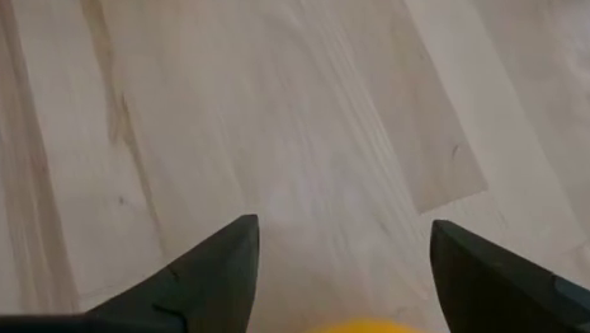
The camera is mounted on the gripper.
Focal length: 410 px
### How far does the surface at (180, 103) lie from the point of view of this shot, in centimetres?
Its depth is about 24.1 cm.

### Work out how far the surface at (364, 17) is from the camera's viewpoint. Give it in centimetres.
The surface at (364, 17) sits about 26.5 cm away.

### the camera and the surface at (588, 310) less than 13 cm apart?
yes

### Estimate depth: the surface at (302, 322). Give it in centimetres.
About 21.6 cm.

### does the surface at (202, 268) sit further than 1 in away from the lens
yes

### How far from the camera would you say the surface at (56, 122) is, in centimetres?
That's 23.2 cm.

